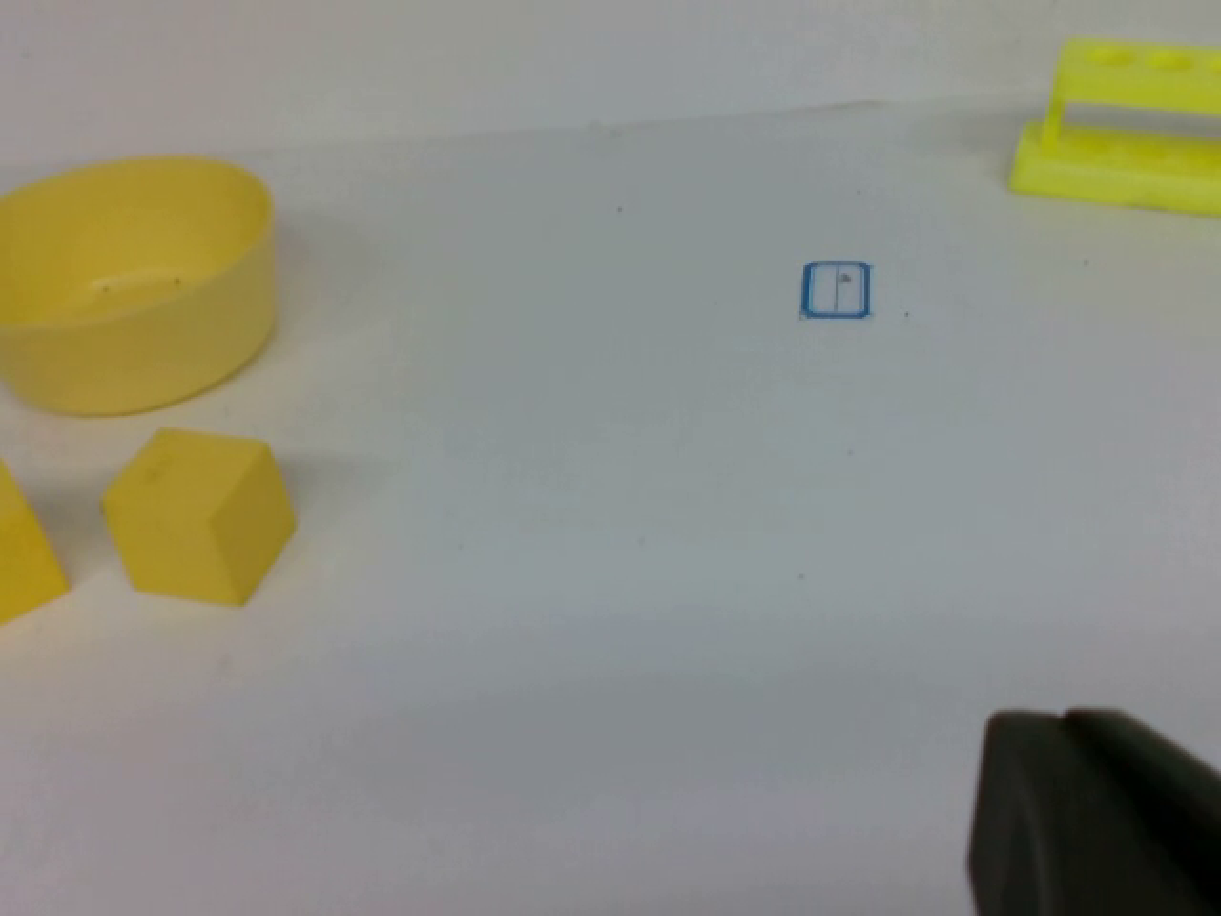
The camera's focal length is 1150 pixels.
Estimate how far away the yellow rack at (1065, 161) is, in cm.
50.3
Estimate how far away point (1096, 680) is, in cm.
32.0
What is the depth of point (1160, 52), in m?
0.50
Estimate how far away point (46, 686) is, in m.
0.34
